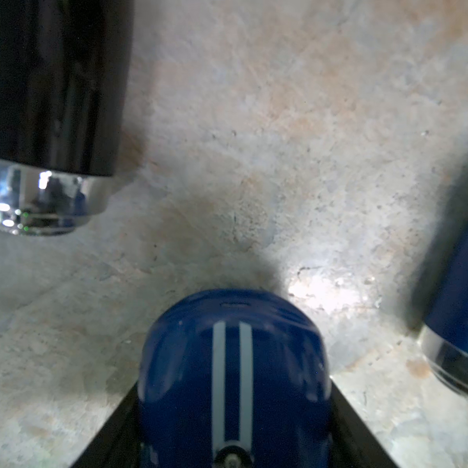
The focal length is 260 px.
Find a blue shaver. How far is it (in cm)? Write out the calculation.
Pixel: (234, 344)
Edges: (139, 378), (329, 378)
Apparent size = 329 - 139 = 190 px
True size ≈ 5.3 cm
Distance from the camera = focal length * true size / apparent size = 260 * 5.3 / 190 = 7.3 cm
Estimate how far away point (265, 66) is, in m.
0.08
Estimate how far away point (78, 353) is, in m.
0.10
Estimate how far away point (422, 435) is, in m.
0.12
